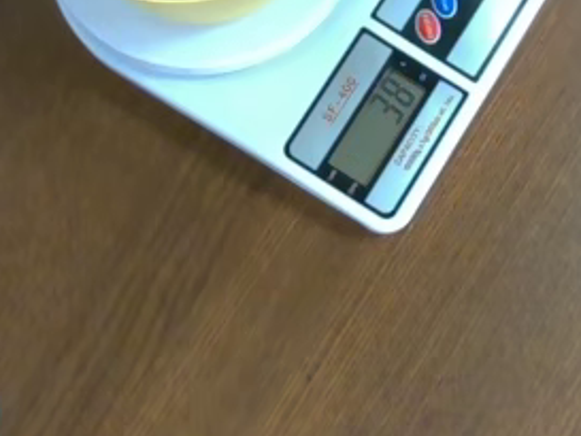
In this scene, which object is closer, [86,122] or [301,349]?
[301,349]

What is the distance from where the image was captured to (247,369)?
30.5cm

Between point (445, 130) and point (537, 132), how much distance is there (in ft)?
0.153

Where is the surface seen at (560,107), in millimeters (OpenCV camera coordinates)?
(125, -51, 312)

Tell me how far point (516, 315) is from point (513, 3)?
0.462ft

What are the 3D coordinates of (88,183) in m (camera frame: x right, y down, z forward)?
(-0.094, -0.016, 0.328)

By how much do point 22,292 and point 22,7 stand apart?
142 mm

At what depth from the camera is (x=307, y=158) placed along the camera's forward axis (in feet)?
0.977

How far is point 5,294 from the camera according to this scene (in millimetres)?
322

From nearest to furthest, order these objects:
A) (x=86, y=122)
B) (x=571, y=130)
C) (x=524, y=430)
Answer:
(x=524, y=430) < (x=571, y=130) < (x=86, y=122)

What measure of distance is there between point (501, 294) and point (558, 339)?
0.031 metres

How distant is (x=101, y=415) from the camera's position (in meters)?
0.308

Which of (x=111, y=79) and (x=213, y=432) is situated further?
(x=111, y=79)

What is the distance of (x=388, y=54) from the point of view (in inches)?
11.93

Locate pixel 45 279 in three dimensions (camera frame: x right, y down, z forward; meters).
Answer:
(-0.111, 0.028, 0.322)

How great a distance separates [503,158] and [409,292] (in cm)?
7.5

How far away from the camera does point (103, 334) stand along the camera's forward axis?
315mm

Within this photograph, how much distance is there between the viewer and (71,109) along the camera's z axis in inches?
13.21

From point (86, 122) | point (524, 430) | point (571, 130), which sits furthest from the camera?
point (86, 122)

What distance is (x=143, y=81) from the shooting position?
0.310 m

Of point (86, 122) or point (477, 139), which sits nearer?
point (477, 139)

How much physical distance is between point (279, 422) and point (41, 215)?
145 mm

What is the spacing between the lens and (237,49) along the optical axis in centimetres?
29.4
